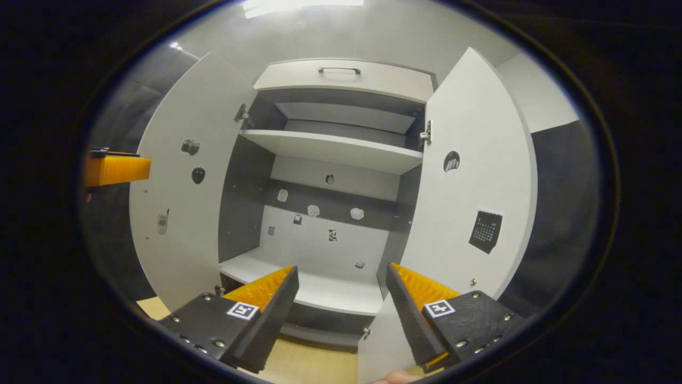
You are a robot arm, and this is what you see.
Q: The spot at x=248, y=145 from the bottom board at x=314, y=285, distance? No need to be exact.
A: Roughly 0.48 m.
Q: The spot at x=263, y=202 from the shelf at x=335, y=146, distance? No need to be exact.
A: Roughly 0.33 m.
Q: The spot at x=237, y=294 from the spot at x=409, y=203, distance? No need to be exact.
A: Roughly 0.40 m.
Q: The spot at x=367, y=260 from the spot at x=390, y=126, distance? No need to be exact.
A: Roughly 0.49 m.
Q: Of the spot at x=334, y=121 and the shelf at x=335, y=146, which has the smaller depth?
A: The shelf at x=335, y=146 is nearer.
